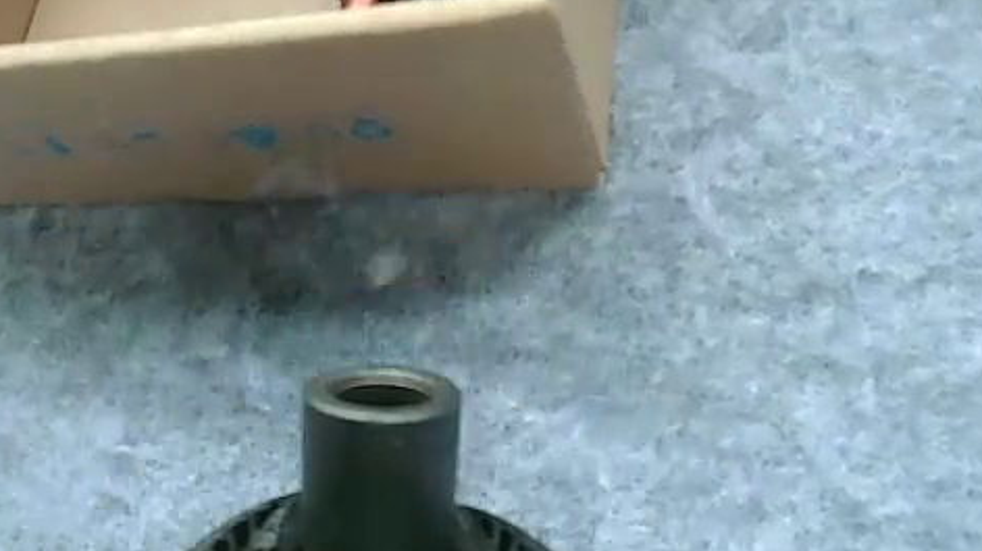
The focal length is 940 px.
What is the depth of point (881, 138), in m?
0.17
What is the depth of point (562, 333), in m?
0.17
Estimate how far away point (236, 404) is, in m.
0.18
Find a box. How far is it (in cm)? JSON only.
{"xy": [225, 107], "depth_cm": 16.3}
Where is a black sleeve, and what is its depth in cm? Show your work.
Location: (377, 510)
Endpoints: (281, 537), (459, 522)
Span in the image = sqrt((459 - 281)**2 + (537 - 522)**2) = 179 px
True span ~ 2.1 cm
Distance = focal length * true span / span in the image = 940 * 2.1 / 179 = 11.0 cm
